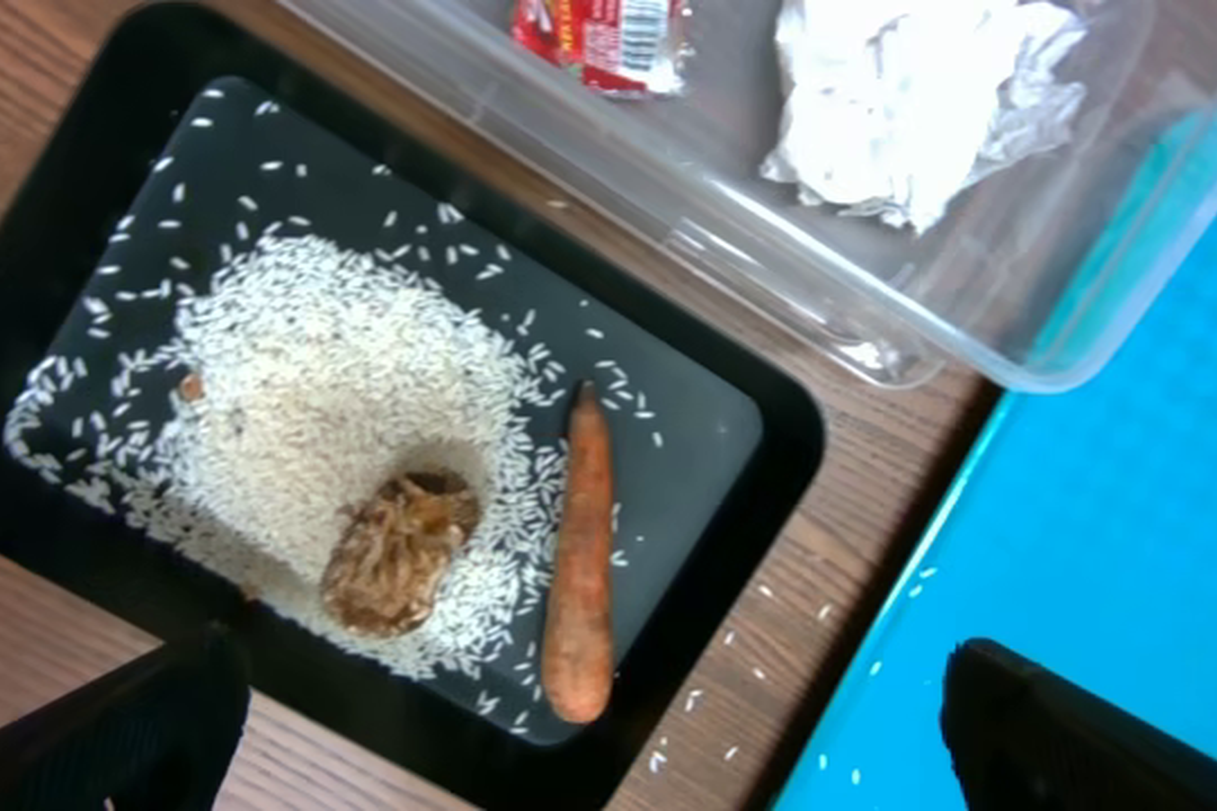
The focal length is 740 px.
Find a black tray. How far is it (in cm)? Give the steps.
Location: (176, 48)
Endpoints: (2, 222), (703, 643)
Apparent size = sqrt((703 - 2)^2 + (643 - 222)^2) = 818 px
Actual size: about 27.9 cm
Distance = focal length * actual size / apparent size = 740 * 27.9 / 818 = 25.2 cm
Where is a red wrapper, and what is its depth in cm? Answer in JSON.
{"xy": [607, 37], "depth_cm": 26.5}
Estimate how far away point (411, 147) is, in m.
0.268
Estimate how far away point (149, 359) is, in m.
0.272
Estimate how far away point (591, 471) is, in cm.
28.0
